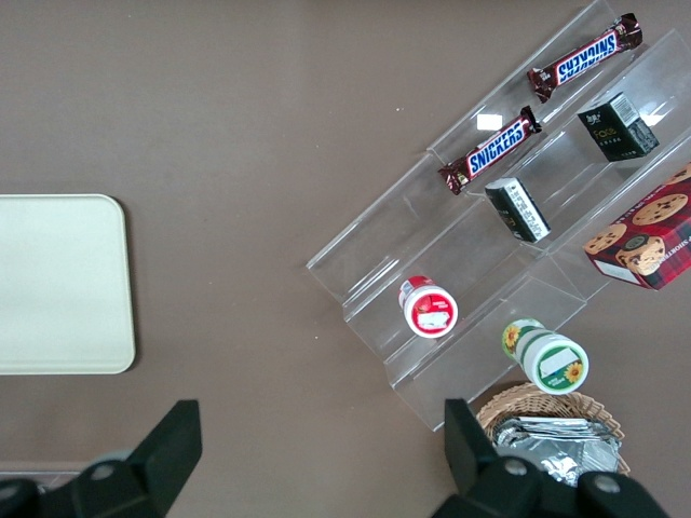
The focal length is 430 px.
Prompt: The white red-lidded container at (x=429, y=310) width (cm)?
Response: Best guess: 4.9cm.

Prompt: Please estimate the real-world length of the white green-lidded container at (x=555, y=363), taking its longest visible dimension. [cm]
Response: 9.3cm end to end.

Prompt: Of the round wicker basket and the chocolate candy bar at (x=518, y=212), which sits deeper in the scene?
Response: Looks like the round wicker basket.

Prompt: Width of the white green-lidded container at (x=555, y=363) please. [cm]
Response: Looks like 4.8cm.

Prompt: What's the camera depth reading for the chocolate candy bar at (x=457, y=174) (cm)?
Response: That's 51.5cm.

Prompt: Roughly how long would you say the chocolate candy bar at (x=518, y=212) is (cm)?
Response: It measures roughly 7.6cm.

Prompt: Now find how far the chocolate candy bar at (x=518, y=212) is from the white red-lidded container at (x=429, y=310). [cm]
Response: approx 13.7cm

